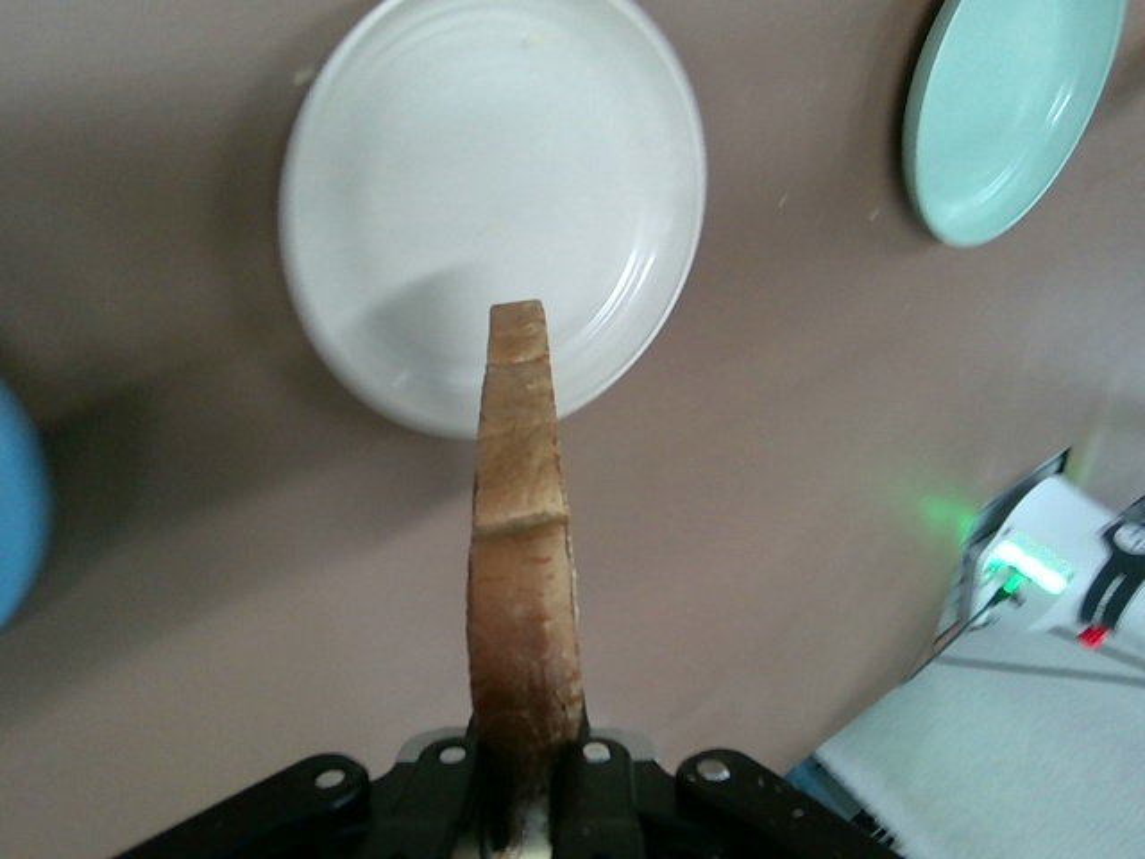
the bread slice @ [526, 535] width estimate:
17 millimeters
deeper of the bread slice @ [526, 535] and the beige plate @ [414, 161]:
The beige plate
